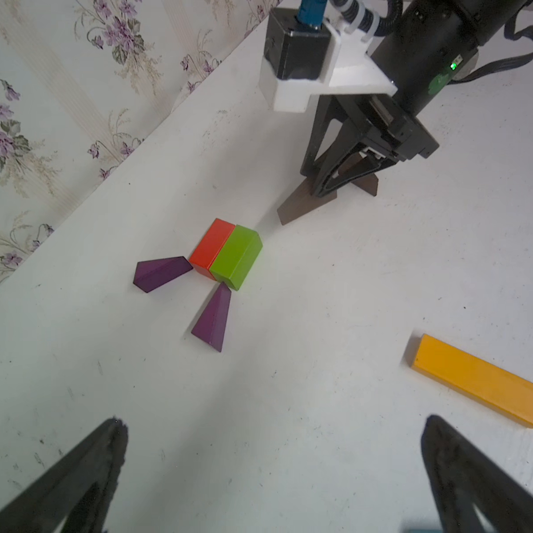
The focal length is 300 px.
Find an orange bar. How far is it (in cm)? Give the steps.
Pixel: (476, 380)
Endpoints: (468, 396), (485, 361)
Size in the image = sqrt((485 - 468)^2 + (396 - 361)^2) = 39 px
Real size ≈ 3.1 cm
Depth = focal length * real size / size in the image = 300 * 3.1 / 39 = 23.8 cm
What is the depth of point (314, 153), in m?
0.290
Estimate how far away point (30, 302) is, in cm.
39.3
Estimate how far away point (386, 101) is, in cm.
21.1
